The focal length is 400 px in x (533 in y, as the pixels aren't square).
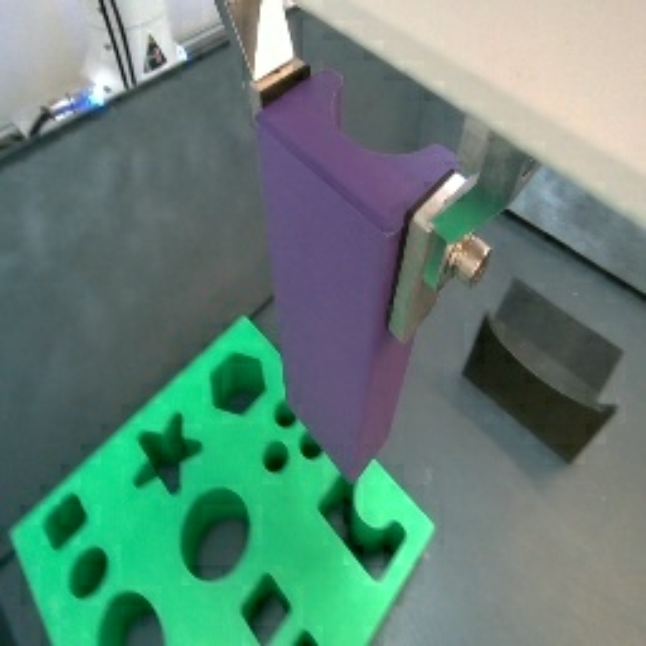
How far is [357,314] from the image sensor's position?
0.442 feet

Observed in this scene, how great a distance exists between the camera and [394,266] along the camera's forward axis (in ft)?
0.38

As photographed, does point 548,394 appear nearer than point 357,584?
No

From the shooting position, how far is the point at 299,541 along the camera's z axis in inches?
11.64

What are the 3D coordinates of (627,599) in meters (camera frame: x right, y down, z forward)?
(0.256, 0.169, 0.323)

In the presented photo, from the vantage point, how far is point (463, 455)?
0.38 meters

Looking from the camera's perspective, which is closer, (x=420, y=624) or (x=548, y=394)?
(x=420, y=624)

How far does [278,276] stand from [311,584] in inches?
7.59

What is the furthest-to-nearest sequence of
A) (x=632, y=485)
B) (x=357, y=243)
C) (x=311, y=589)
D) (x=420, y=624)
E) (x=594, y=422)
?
(x=632, y=485) > (x=594, y=422) > (x=420, y=624) > (x=311, y=589) > (x=357, y=243)

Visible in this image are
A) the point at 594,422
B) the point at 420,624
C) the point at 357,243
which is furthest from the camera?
the point at 594,422

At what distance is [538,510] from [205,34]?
3.092 feet

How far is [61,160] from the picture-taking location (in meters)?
0.36

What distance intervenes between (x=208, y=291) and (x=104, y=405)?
0.433ft

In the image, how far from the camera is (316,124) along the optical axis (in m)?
0.13

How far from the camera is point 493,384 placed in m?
0.41

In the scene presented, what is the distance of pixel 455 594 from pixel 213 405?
0.790 feet

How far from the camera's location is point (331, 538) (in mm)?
297

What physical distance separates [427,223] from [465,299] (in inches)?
16.20

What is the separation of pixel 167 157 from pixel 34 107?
1.537 feet

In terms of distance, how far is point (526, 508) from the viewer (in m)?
0.36

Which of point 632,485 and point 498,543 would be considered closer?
point 498,543

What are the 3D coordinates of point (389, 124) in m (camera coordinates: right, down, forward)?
(0.110, -0.222, 0.579)

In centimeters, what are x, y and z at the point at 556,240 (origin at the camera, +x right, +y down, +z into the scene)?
(32.5, -8.6, 52.8)
